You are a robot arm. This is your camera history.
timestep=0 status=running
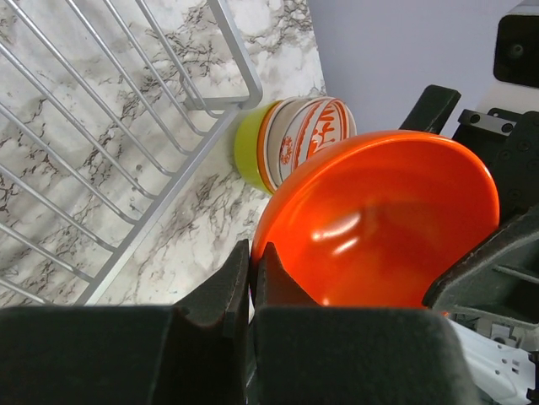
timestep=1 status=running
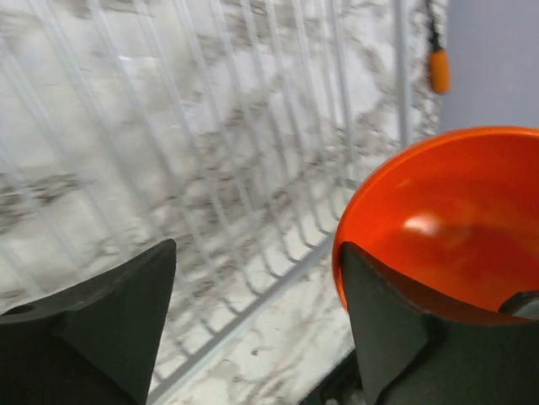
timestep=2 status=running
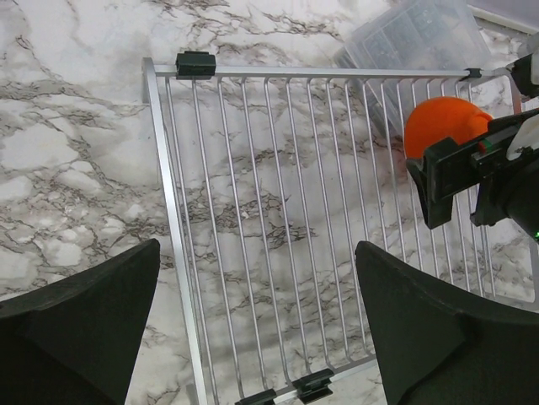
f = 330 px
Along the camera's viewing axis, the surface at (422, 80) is four hundred millimetres out.
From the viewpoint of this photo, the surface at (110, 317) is one hundred four millimetres away.
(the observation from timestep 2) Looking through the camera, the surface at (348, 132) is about four hundred fifteen millimetres away.
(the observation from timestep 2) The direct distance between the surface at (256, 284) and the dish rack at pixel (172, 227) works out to one hundred fifty millimetres.
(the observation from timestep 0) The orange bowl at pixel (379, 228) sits one hundred seventy-seven millimetres from the camera.
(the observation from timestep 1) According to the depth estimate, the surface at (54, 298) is eighty-four millimetres from the camera.
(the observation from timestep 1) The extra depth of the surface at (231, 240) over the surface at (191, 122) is fifty-four millimetres.
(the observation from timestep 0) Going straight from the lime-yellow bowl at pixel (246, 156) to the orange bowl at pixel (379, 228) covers two hundred eight millimetres.
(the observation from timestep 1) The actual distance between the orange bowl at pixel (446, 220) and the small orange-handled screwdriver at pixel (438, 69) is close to four hundred twenty-three millimetres.
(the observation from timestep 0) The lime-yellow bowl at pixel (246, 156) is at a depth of three hundred fifty-seven millimetres.
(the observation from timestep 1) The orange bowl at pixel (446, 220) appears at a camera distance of one hundred sixty-seven millimetres.
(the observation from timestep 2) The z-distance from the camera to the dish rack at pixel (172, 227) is two hundred forty millimetres.
